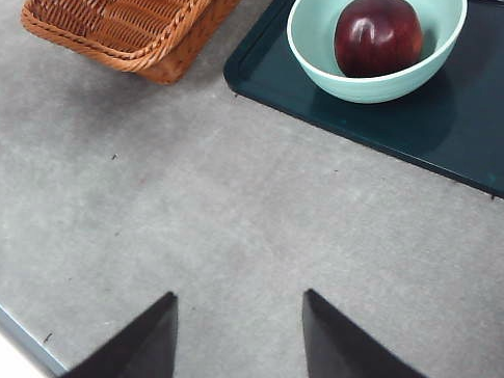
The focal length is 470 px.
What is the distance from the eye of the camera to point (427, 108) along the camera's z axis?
34.9 cm

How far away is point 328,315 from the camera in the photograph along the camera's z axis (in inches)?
4.12

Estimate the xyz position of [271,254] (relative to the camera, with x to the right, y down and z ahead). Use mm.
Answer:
(14, 47, 332)

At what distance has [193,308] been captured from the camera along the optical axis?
328 mm

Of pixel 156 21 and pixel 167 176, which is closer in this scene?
pixel 167 176

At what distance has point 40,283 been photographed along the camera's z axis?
375mm

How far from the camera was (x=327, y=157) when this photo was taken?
14.07 inches

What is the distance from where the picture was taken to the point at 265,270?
0.33 metres

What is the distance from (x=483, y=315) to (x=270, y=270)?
13.2 cm

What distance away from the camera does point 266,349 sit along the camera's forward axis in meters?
0.30

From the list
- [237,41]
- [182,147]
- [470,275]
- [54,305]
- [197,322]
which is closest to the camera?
[470,275]

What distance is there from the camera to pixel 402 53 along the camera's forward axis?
328 mm

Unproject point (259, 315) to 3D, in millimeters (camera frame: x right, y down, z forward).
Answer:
(5, 85, 314)

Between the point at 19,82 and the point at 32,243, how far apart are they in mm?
205

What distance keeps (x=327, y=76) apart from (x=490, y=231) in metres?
0.14

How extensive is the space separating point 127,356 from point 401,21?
0.996 ft

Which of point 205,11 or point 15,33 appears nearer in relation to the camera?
point 205,11

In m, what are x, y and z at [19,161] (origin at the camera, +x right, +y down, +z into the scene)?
(-0.224, -0.027, 0.447)

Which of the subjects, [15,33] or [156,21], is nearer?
[156,21]

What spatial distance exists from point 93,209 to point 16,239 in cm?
7.5

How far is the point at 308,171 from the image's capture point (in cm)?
35.6

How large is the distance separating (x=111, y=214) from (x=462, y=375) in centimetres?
27.7

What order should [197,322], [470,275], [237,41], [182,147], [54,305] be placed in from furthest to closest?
1. [237,41]
2. [182,147]
3. [54,305]
4. [197,322]
5. [470,275]
